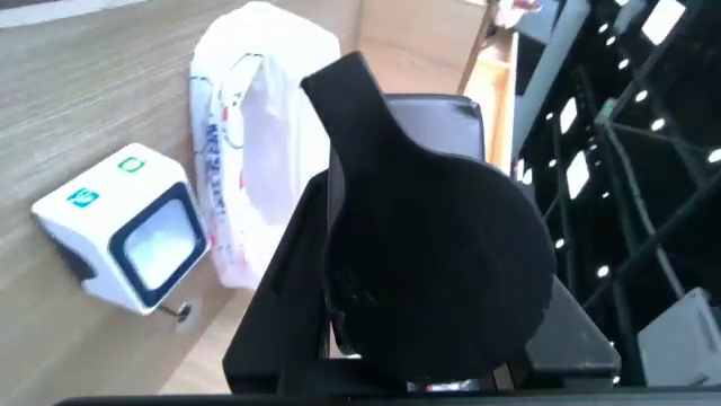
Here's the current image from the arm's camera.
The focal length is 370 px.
1. I'd like the distance from the camera to point (208,318). In meters, please. A rough figure will do. Leave out the unit.
0.59
2. Who is nearer to the camera, point (264,175) or point (463,73)?
point (264,175)
3. How far is point (160,52) from me, looking through this camera (meters)? A rough figure will do. Leave out the unit.
0.32
4. Find the distance between point (193,352) and the camera. In meters, please. A rough figure will do. Leave out the unit.
0.56
5. Tell me if point (125,263) is nearer to the camera than 0.15 m.
no
6. what is distance of point (98,31) to the camera
In meters, please. A rough figure will do. Leave out the unit.
0.26
